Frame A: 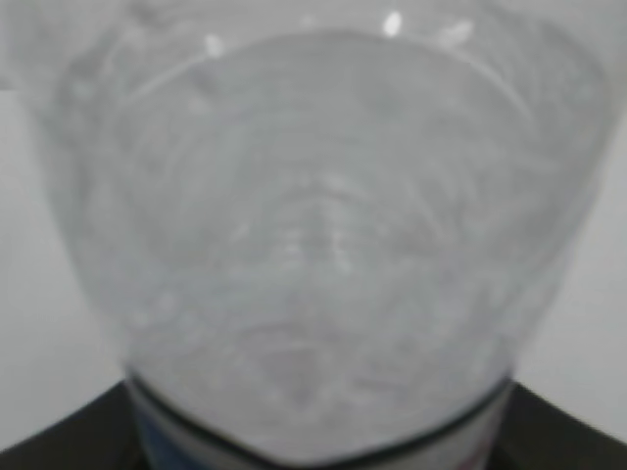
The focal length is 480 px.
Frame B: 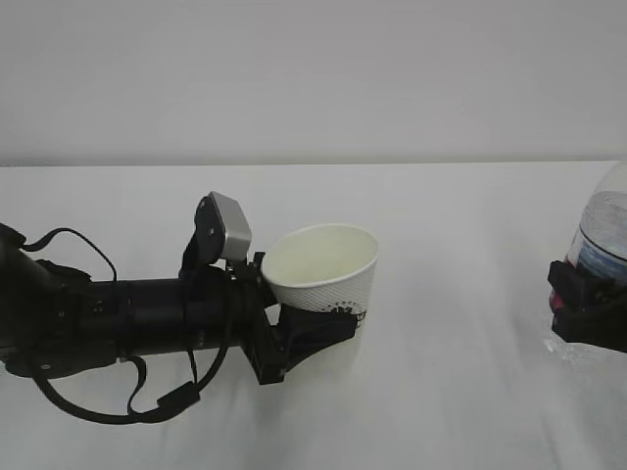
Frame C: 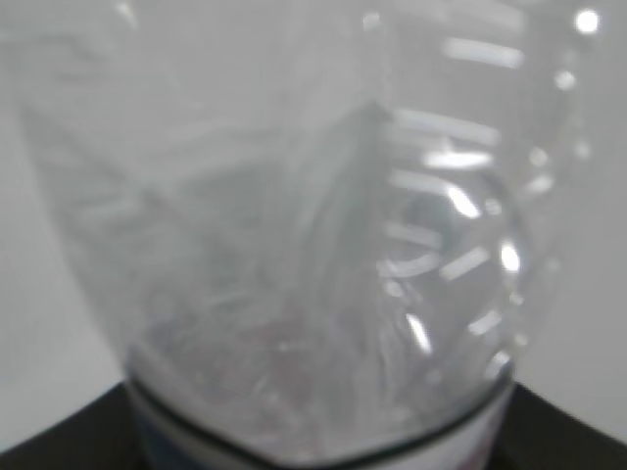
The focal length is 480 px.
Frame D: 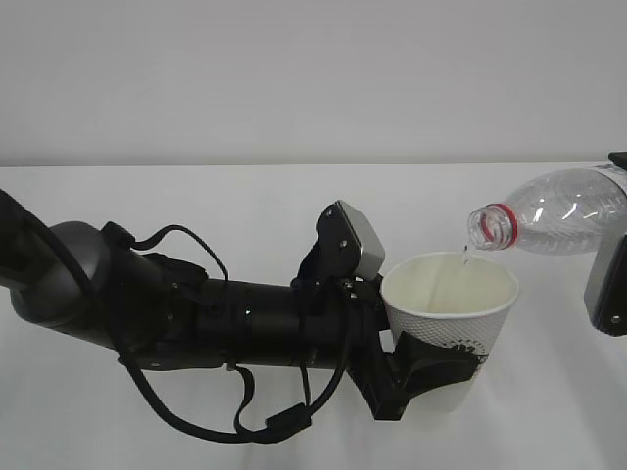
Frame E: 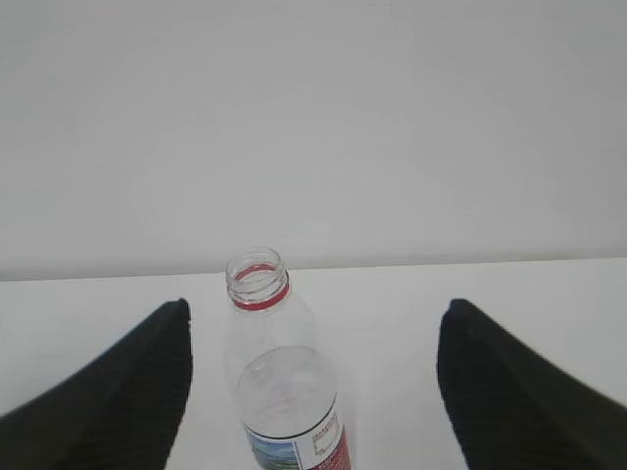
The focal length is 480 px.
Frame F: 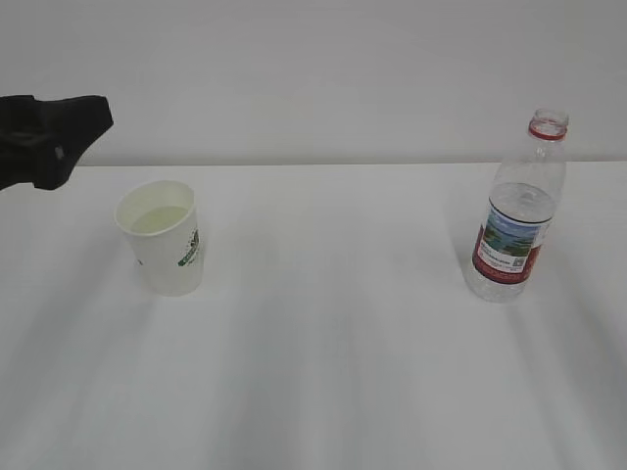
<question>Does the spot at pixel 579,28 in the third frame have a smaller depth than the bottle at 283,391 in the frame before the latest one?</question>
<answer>No.</answer>
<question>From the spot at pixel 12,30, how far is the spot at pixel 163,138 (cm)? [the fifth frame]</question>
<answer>~15.2 centimetres.</answer>
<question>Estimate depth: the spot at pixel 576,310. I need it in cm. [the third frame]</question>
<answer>~32.7 centimetres.</answer>
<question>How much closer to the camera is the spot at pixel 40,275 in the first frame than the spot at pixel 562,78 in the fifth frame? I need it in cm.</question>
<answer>14.5 centimetres.</answer>
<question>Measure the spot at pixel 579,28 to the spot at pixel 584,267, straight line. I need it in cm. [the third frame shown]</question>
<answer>~17.7 centimetres.</answer>
